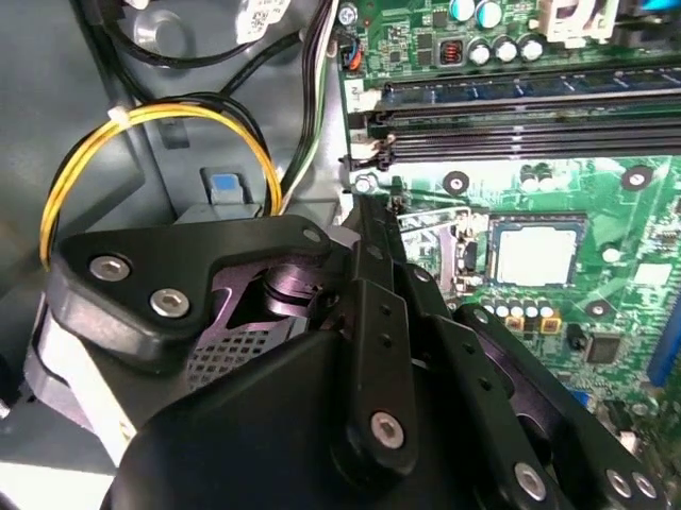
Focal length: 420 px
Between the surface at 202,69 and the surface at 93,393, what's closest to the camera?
The surface at 93,393.
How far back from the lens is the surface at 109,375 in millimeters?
68 mm.
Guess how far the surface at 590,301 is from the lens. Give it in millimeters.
218 mm.
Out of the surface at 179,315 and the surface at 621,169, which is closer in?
The surface at 179,315.
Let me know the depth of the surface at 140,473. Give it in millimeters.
51 mm.
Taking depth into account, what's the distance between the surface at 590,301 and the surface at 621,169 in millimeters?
74 mm.
